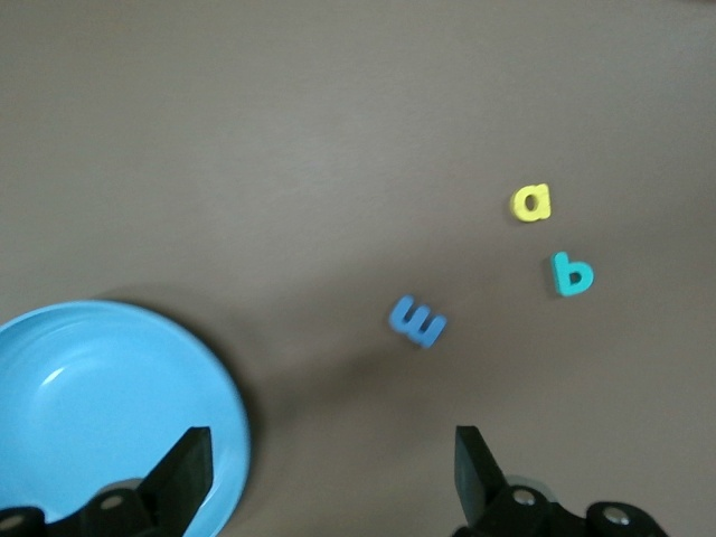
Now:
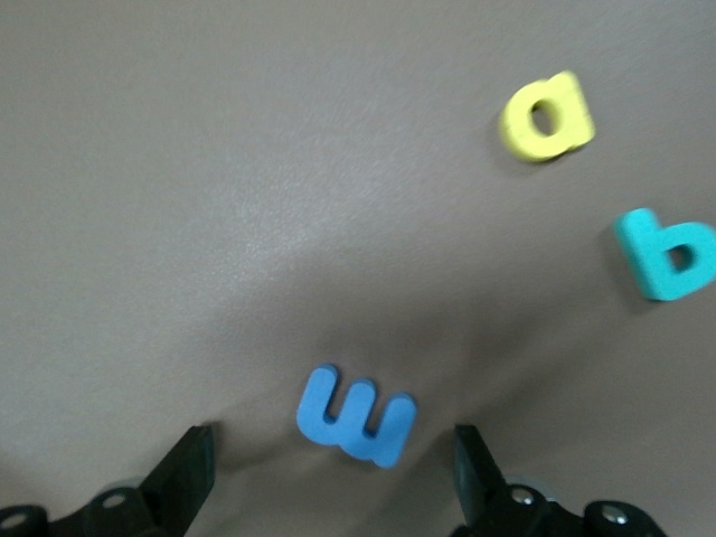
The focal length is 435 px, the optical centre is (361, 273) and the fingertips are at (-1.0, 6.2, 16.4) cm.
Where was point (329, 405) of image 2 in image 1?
[407, 314]
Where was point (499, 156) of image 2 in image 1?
[507, 215]
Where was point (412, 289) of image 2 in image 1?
[455, 268]
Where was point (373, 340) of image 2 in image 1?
[433, 287]
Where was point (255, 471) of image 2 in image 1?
[363, 340]
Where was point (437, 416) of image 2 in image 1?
[454, 328]
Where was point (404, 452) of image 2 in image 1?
[435, 342]
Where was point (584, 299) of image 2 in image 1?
[529, 288]
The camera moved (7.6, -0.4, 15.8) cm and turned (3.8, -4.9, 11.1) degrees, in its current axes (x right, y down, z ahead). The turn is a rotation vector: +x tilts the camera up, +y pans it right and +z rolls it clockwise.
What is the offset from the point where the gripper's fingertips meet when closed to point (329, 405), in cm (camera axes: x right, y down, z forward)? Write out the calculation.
Match in image 1: (407, 314)
Lens distortion: small
Without the rotation = (407, 314) rotated by (-3.8, 4.9, -11.1) degrees = (455, 330)
Shift in x = 455 − 329 = 126 px
Pixels from centre = 455 − 361 = 94 px
Depth = (focal length × move right − pixels from centre × move ahead) / shift = (435 × 7.6 − 94 × 15.8) / 126 = (3306 − 1485.2) / 126 = 1820.8 / 126 = 14.5 cm
Right of the camera = (x − centre x) × depth / focal length = (329 − 361) × 14.5 / 435 = -1.1 cm
Down from the camera = (y − centre y) × depth / focal length = (405 − 273) × 14.5 / 435 = 4.4 cm
From the fingertips = (right, down, depth) − fingertips = (-1.1, 4.4, 14.5) − (-1.0, 6.2, 16.4) = (-0.1, -1.8, -1.9) cm
Between the fingers? no
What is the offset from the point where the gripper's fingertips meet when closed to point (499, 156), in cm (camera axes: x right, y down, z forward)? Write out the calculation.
Match in image 1: (507, 215)
Lens distortion: small
Without the rotation = (507, 215) rotated by (-3.8, 4.9, -11.1) degrees = (536, 211)
Shift in y = 211 − 156 = 55 px
Pixels from centre = 211 − 273 = -62 px
Depth = (focal length × move down − pixels from centre × move ahead) / shift = (435 × (-0.4) − (-62) × 15.8) / 55 = (-174 − (-979.6)) / 55 = 805.6 / 55 = 14.6 cm
Right of the camera = (x − centre x) × depth / focal length = (499 − 361) × 14.6 / 435 = 4.6 cm
Down from the camera = (y − centre y) × depth / focal length = (156 − 273) × 14.6 / 435 = -3.9 cm
From the fingertips = (right, down, depth) − fingertips = (4.6, -3.9, 14.6) − (-1.0, 6.2, 16.4) = (5.6, -10.1, -1.8) cm
Between the fingers? no
